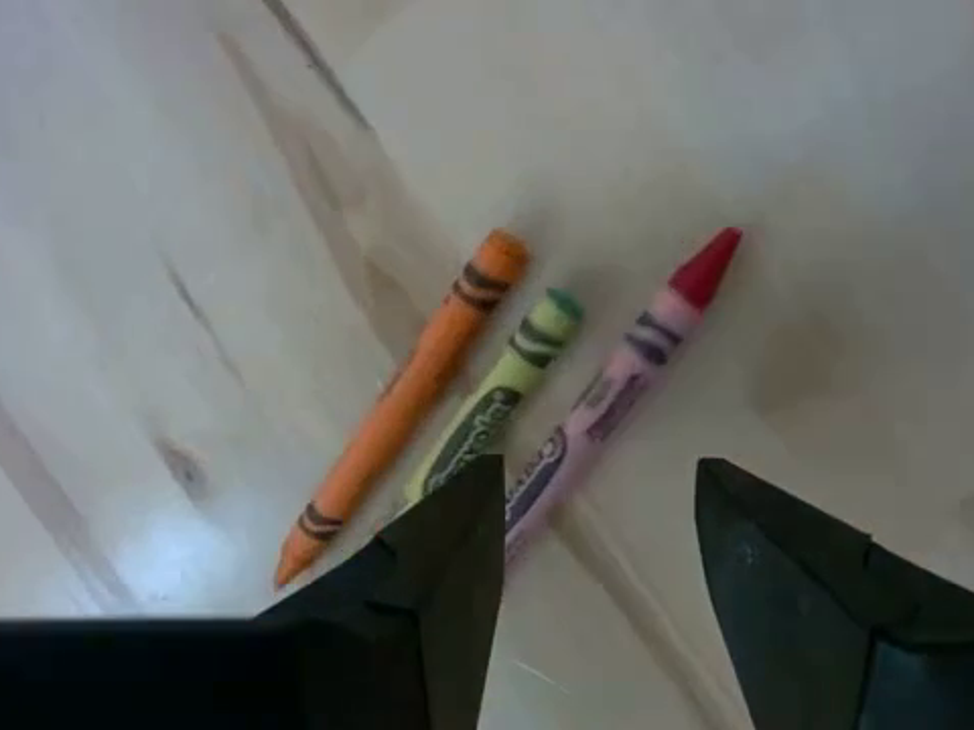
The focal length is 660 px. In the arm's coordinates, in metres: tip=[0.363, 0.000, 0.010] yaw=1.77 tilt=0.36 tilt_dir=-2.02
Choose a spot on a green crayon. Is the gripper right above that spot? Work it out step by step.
Green crayon: pixel (492, 398)
Where the gripper would land: (619, 464)
Gap right in the picture ≈ -0.022 m
Gap up in the picture ≈ 0.013 m
Picture right, in the arm's axes = (cos(yaw), sin(yaw)) = (cos(1.77), sin(1.77)) = (-0.198, 0.980)
Picture up, in the arm's axes = (-sin(yaw), cos(yaw)) = (-0.980, -0.198)
Move = gap right × picture right + gap up × picture up = -0.022 × (-0.198, 0.980) + 0.013 × (-0.980, -0.198) = (-0.008, -0.024) m
Target = tip + move = (0.363, 0.000) + (-0.008, -0.024) = (0.355, -0.024) m
Length of the move = √((-0.008)² + (-0.024)²) = 0.025 m
Lined up (within 0.02 m)? 0.025 ≥ 0.02, so no
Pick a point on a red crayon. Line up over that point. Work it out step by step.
Red crayon: pixel (619, 382)
Where the gripper would land: (619, 464)
Gap right in the picture ≈ 0.001 m
Gap up in the picture ≈ 0.016 m
Picture right, in the arm's axes = (cos(yaw), sin(yaw)) = (cos(1.77), sin(1.77)) = (-0.198, 0.980)
Picture up, in the arm's axes = (-sin(yaw), cos(yaw)) = (-0.980, -0.198)
Move = gap right × picture right + gap up × picture up = 0.001 × (-0.198, 0.980) + 0.016 × (-0.980, -0.198) = (-0.016, -0.002) m
Target = tip + move = (0.363, 0.000) + (-0.016, -0.002) = (0.347, -0.002) m
Length of the move = √((-0.016)² + (-0.002)²) = 0.016 m
Lined up to begin with (within 0.02 m)? 0.016 < 0.02, so yes
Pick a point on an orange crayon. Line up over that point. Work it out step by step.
Orange crayon: pixel (400, 408)
Where the gripper would land: (619, 464)
Gap right in the picture ≈ -0.040 m
Gap up in the picture ≈ 0.009 m
Picture right, in the arm's axes = (cos(yaw), sin(yaw)) = (cos(1.77), sin(1.77)) = (-0.198, 0.980)
Picture up, in the arm's axes = (-sin(yaw), cos(yaw)) = (-0.980, -0.198)
Move = gap right × picture right + gap up × picture up = -0.040 × (-0.198, 0.980) + 0.009 × (-0.980, -0.198) = (-0.001, -0.041) m
Target = tip + move = (0.363, 0.000) + (-0.001, -0.041) = (0.362, -0.041) m
Length of the move = √((-0.001)² + (-0.041)²) = 0.041 m
Lined up to begin with (within 0.02 m)? 0.041 ≥ 0.02, so no
